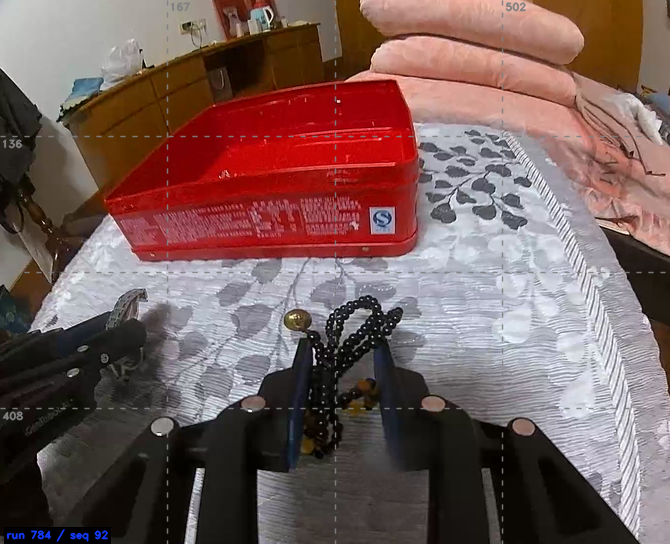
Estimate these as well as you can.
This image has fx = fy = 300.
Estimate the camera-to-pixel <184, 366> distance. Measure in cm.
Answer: 16.2cm
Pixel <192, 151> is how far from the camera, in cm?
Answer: 31.4cm
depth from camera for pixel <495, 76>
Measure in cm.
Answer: 61.4cm
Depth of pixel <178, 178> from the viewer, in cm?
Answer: 29.4cm
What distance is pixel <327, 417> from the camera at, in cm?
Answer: 10.6cm
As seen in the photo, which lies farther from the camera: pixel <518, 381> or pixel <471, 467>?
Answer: pixel <518, 381>
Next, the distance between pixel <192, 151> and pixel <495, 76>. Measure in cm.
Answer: 78.7cm
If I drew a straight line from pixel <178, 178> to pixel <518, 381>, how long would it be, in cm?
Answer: 35.6cm
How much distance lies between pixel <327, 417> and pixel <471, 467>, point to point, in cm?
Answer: 6.5cm
